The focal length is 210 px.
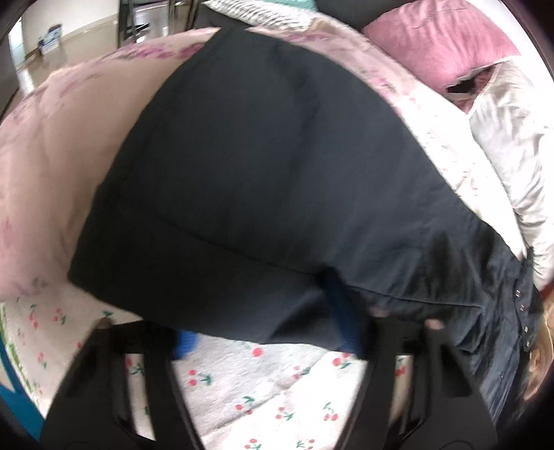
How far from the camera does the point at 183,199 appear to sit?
0.09 meters

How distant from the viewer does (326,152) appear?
11.8 cm

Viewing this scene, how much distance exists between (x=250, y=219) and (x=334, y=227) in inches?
1.93

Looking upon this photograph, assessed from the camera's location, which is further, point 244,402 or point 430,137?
point 430,137

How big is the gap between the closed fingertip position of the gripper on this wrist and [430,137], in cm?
27.5

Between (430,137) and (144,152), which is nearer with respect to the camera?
(144,152)

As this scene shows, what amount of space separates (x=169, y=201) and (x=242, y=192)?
0.114 feet

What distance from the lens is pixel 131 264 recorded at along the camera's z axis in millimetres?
74

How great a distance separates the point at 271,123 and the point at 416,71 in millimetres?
716

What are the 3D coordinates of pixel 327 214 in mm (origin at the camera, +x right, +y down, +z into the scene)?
(32, -4, 115)

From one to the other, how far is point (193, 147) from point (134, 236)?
1.94 inches

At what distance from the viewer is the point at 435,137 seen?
219 millimetres

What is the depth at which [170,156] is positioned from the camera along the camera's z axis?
8.9 centimetres

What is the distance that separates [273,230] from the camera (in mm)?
103

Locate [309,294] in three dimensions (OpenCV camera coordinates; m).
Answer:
(0.020, 0.037, 0.102)

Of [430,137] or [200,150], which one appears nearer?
[200,150]

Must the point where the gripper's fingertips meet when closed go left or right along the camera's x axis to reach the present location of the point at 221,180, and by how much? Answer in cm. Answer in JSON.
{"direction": "left", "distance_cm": 2.2}

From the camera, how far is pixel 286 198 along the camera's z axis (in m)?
0.11

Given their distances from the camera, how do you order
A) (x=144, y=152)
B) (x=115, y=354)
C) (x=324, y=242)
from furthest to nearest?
(x=324, y=242) → (x=144, y=152) → (x=115, y=354)

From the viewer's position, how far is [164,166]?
3.47 inches

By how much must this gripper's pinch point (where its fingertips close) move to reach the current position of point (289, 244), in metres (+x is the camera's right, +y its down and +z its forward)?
(0.010, -0.023, -0.024)

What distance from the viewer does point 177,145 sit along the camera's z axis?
3.56 inches

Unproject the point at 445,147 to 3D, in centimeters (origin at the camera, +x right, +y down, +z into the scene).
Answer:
(26.0, -10.8, 22.0)

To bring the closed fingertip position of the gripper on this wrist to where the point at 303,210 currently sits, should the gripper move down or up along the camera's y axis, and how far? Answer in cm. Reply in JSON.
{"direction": "up", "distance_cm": 4.0}

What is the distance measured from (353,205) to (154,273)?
4.51 inches

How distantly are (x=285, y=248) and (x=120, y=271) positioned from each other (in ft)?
0.26

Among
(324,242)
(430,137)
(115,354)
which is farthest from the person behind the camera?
(430,137)
